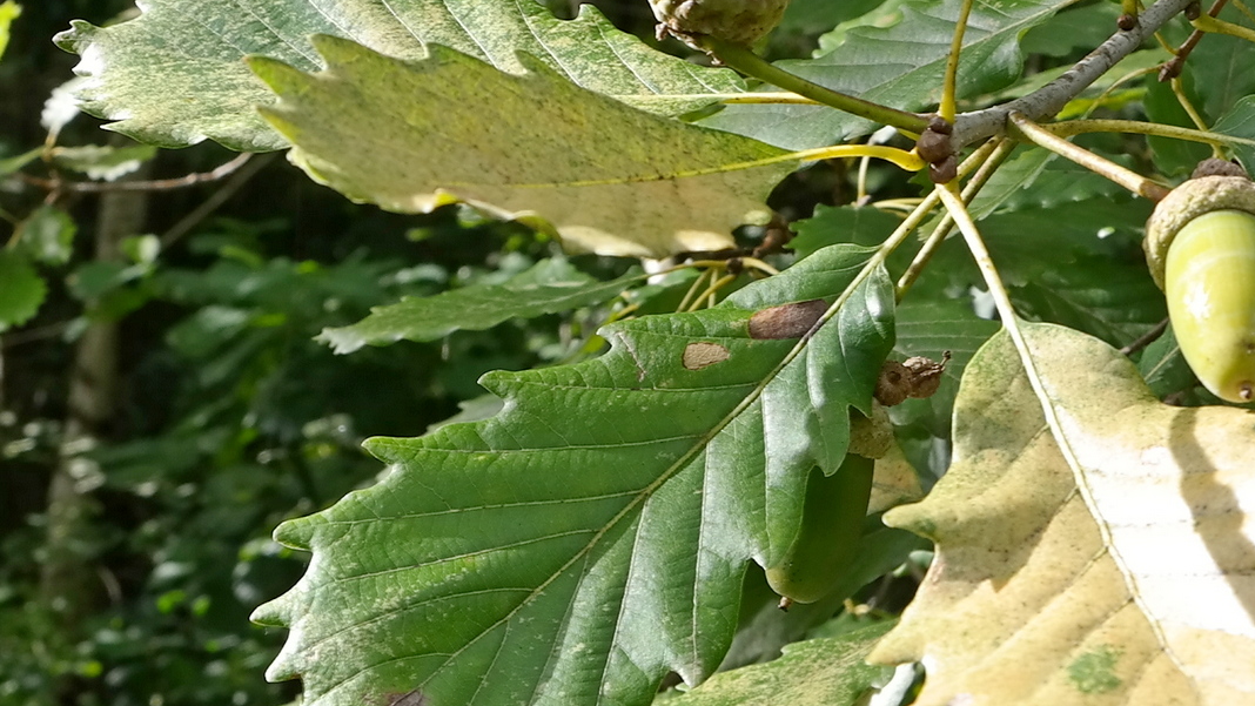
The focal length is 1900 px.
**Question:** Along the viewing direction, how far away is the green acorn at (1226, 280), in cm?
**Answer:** The camera is 24.3 centimetres from the green acorn at (1226, 280).

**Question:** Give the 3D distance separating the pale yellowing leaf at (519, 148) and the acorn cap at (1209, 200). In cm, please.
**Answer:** Around 9.3 centimetres.

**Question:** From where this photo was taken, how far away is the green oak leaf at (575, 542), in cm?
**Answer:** 26.9 centimetres, roughly.

